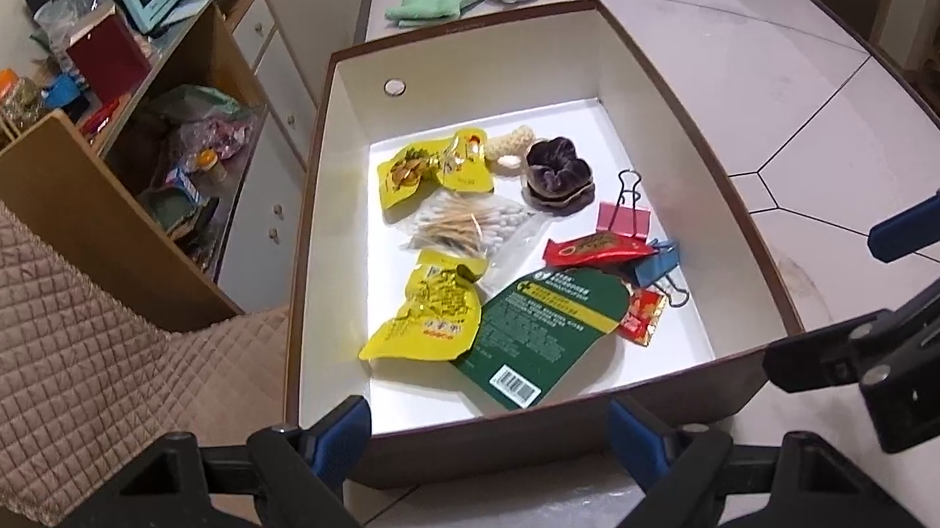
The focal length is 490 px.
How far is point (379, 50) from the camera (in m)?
0.39
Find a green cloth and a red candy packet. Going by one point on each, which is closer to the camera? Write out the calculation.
Green cloth: at (442, 0), depth ≈ 59.8 cm
Red candy packet: at (599, 249), depth ≈ 33.0 cm
Depths: 33.0 < 59.8
Closer: red candy packet
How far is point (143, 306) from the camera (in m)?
0.78
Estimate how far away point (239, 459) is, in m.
0.09
